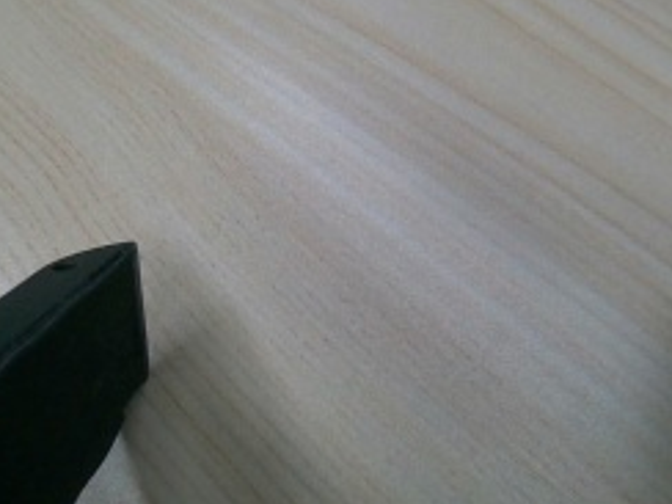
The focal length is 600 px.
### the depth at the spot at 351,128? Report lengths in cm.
11.8 centimetres

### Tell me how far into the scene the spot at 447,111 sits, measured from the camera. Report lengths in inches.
4.6 inches

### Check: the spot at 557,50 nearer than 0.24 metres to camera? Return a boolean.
true

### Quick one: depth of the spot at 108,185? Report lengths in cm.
11.6 centimetres

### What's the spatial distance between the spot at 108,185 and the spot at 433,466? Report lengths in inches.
3.1 inches

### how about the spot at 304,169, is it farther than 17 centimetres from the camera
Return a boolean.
false

